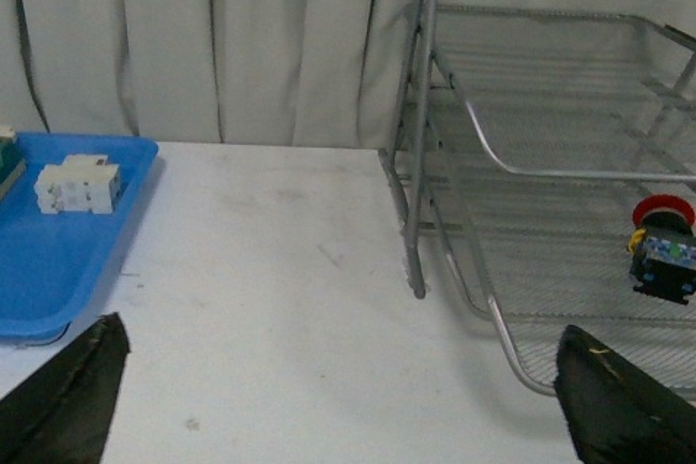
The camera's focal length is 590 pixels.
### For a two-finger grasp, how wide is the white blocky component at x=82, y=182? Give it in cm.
8.4 centimeters

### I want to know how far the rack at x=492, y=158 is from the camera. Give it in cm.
37.9 centimeters

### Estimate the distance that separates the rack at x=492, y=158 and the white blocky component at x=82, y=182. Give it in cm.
39.8 centimeters

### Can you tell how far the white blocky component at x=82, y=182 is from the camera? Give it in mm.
591 millimeters

